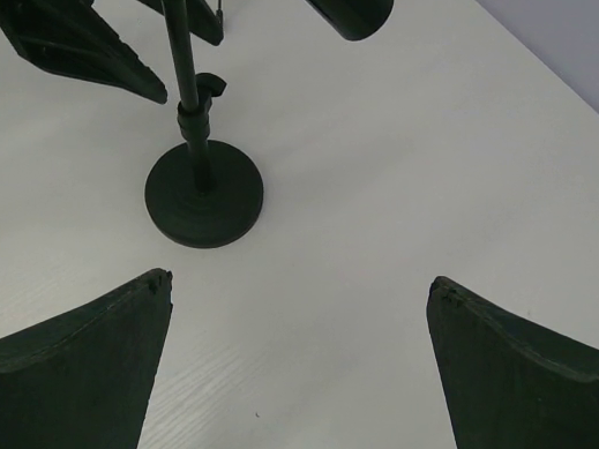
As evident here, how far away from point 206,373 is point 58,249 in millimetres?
177

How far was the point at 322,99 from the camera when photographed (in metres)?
0.518

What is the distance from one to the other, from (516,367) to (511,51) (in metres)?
0.616

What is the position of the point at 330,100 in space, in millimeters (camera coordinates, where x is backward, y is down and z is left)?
(-519, -141, -36)

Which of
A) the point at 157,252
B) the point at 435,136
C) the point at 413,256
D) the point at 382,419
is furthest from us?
the point at 435,136

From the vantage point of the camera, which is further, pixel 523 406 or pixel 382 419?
pixel 382 419

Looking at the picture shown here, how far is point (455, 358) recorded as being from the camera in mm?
120

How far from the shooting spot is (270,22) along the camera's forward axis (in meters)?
0.556

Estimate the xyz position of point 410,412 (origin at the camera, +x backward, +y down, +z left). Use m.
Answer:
(-0.395, 0.167, -0.098)

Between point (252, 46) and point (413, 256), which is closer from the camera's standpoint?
point (413, 256)

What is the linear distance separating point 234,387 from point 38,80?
0.379 m

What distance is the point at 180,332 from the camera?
39.8 cm

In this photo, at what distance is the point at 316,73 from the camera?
20.99 inches

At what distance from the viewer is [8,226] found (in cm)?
41.6

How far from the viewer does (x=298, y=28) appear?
1.829 ft

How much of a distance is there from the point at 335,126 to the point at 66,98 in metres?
0.288

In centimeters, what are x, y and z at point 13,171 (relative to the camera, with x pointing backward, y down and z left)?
(-43.7, -5.1, 27.7)

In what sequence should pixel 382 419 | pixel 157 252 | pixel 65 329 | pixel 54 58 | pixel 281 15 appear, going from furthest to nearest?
pixel 281 15, pixel 157 252, pixel 382 419, pixel 54 58, pixel 65 329

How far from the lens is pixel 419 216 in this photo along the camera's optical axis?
47.5cm

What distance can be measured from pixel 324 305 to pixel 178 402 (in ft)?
0.501

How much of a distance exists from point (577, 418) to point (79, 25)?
249mm

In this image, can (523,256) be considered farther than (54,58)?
Yes

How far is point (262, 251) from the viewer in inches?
17.23
